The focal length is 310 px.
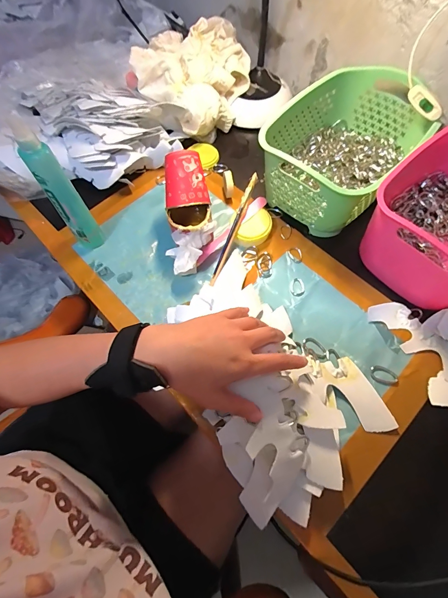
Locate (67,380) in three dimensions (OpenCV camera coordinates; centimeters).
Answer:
(-15.1, 7.9, 29.7)

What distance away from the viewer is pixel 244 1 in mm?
633

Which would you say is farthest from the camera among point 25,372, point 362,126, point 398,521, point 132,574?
point 362,126

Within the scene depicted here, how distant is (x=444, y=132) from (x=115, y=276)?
526 mm

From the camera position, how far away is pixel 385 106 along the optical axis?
542mm

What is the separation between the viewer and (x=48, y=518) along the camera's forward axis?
25.0 cm

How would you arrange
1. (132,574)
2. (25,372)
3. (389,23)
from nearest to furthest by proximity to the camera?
1. (132,574)
2. (25,372)
3. (389,23)

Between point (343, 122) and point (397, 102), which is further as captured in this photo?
point (343, 122)

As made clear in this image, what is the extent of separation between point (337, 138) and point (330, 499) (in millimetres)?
585

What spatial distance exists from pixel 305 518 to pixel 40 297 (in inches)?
43.29

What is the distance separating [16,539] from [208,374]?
185 mm

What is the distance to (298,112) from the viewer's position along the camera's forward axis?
1.692ft

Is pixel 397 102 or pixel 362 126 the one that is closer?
pixel 397 102

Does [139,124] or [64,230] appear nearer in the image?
[64,230]

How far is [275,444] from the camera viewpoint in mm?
327

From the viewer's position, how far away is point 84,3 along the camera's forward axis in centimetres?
64.1

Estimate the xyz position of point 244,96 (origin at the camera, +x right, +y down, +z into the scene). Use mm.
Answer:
(42, -410, 636)

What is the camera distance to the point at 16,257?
3.770 ft

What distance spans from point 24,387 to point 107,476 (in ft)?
0.910

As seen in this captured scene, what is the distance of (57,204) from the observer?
42.7 cm

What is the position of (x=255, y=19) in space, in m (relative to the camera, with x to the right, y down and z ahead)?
(0.065, -0.577, 0.649)

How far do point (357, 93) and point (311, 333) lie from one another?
1.436 feet

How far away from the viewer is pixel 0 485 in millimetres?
246
